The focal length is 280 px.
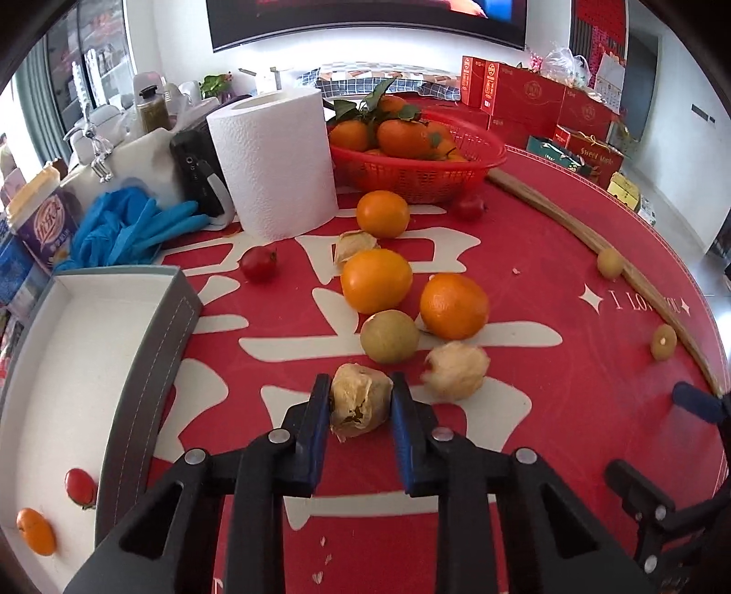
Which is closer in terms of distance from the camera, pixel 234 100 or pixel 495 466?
pixel 495 466

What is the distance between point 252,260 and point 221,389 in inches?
3.11

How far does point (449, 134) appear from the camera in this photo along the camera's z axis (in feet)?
0.76

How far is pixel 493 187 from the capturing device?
9.53 inches

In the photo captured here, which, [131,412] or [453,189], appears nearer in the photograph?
[131,412]

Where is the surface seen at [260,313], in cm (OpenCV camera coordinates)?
(-5.8, 0.1, 15.8)

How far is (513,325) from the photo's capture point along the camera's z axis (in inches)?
5.77

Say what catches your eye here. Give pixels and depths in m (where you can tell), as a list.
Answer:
- small orange [36, 531]
- paper roll [273, 164]: 0.151 m
- green-brown round fruit [389, 336]: 0.121 m
- cherry tomato [258, 263]: 0.162 m
- grey box [151, 347]: 0.112 m
- papery husked fruit [358, 405]: 0.102 m

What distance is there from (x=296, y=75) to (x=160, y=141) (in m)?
1.58

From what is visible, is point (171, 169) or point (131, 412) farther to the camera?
point (171, 169)

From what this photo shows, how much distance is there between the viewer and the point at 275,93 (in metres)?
0.15

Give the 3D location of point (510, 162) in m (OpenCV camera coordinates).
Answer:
(0.195, -0.192, 0.286)

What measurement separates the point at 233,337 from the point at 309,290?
0.05 metres

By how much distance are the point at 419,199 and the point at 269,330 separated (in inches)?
5.92

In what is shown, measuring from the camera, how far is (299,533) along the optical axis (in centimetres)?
9.0

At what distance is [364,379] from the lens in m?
0.10

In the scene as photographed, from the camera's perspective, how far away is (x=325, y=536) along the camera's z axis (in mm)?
89

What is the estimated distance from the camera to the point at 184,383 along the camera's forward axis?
0.433ft
